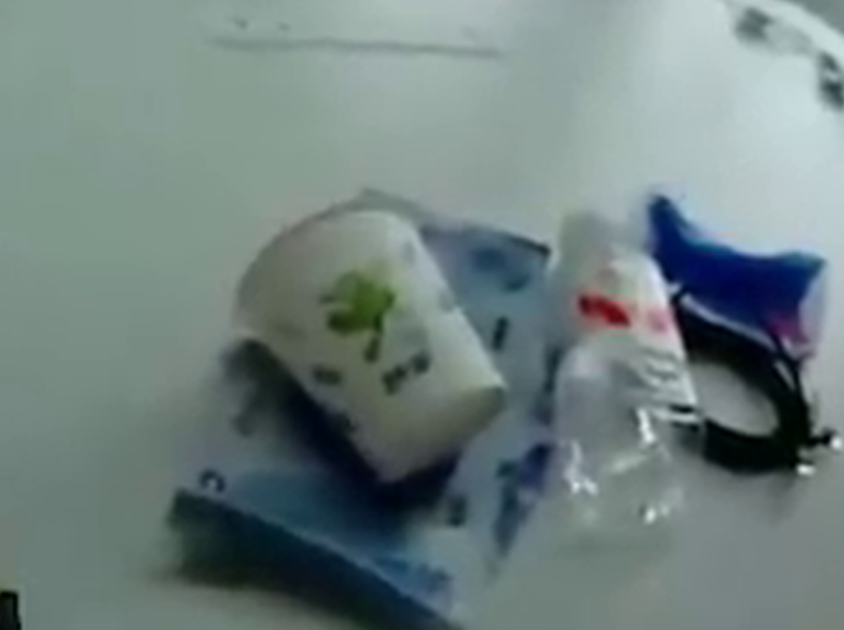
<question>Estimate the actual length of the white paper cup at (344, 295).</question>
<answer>Maybe 9.2 centimeters.</answer>
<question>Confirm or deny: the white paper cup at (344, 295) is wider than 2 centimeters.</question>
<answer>yes</answer>
